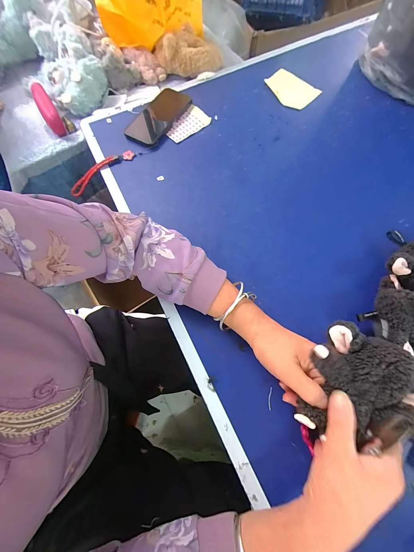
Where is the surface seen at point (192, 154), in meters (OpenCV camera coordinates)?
(-0.029, -0.251, 0.493)

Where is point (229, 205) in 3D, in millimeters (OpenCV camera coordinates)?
(42, -132, 443)

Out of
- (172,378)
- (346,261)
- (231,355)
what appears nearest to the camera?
(231,355)

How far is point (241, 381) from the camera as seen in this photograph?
1.094 feet

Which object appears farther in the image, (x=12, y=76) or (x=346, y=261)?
(x=12, y=76)

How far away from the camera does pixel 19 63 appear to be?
1.997 ft

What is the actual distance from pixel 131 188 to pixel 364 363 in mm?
462

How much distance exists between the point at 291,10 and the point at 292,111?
996 mm

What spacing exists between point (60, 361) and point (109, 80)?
0.617 m

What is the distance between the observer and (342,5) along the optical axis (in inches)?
52.28

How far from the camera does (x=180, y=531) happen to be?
0.267m

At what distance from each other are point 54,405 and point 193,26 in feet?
2.854

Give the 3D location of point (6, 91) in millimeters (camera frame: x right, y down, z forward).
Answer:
(-492, -452, 583)

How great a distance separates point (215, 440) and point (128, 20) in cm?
112.8

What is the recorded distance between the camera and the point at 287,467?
0.963 ft

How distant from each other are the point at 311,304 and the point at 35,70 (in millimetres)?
846

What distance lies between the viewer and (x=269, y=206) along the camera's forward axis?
0.440m

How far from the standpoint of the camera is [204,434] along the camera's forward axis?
76.1cm

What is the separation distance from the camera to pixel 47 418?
0.842 ft

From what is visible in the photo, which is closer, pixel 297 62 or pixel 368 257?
pixel 368 257

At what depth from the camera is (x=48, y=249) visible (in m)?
0.235

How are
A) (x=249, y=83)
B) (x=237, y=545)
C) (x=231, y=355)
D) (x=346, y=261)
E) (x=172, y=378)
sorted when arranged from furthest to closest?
(x=249, y=83) > (x=172, y=378) > (x=346, y=261) > (x=231, y=355) > (x=237, y=545)
